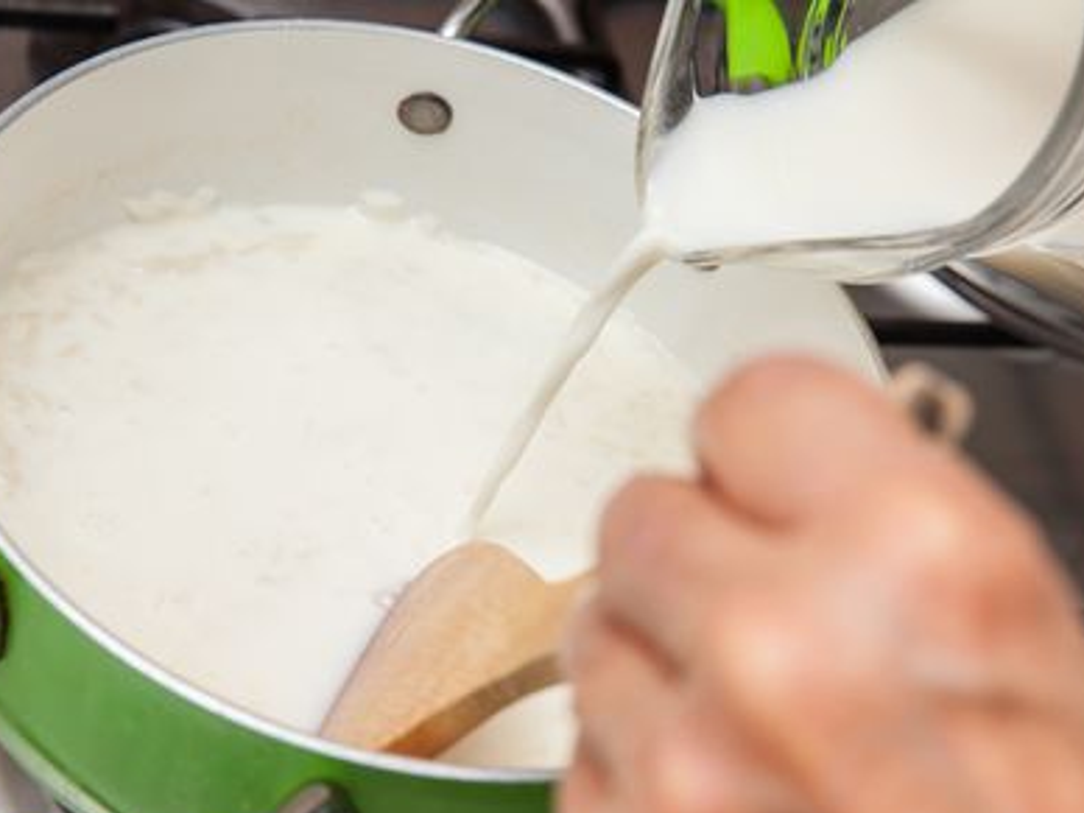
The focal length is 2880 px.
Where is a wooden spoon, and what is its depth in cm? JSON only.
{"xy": [512, 621], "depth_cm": 63.5}
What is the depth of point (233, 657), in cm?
70.3
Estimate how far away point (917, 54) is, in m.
0.700
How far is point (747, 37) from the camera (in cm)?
72.1
